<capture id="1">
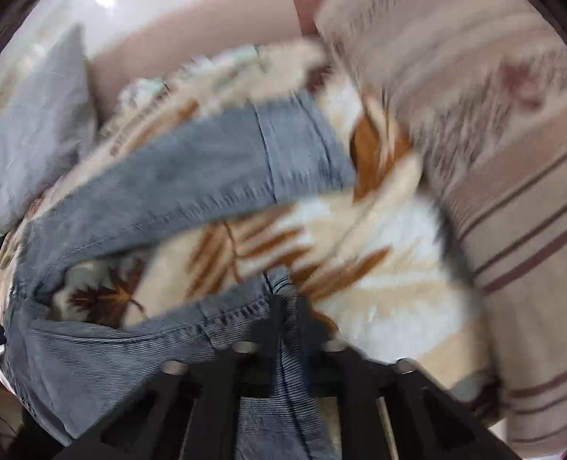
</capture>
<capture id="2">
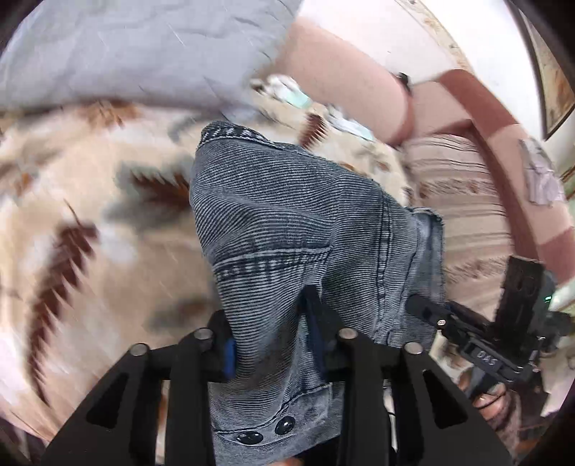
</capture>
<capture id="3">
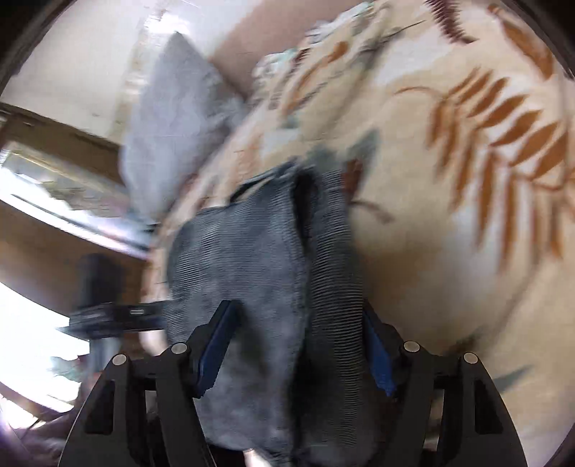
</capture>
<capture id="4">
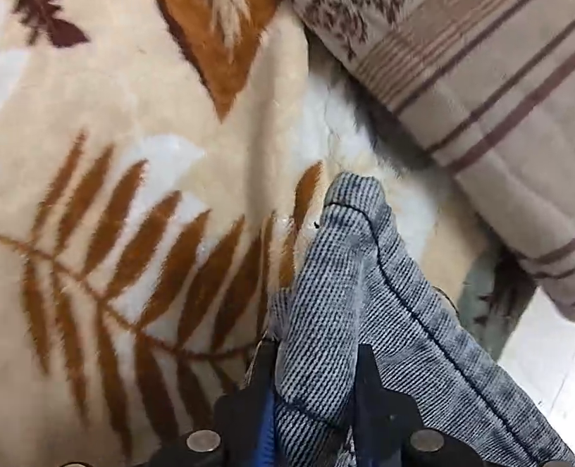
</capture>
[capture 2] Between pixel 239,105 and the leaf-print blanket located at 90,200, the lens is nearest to the leaf-print blanket located at 90,200.
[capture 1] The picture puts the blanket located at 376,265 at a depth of 0.13m.
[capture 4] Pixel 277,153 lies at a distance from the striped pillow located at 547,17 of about 0.15m.
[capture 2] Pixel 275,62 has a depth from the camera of 0.42m.
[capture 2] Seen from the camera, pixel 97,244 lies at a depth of 0.18m.
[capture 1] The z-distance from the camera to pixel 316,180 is 0.18m.
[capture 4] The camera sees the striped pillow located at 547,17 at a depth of 0.17m.
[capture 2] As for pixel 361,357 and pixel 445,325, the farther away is pixel 445,325.
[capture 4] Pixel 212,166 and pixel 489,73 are 0.14m apart.
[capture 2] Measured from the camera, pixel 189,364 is 0.06m away.
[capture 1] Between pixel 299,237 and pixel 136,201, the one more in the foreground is pixel 299,237.
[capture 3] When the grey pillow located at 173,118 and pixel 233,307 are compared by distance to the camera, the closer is pixel 233,307.
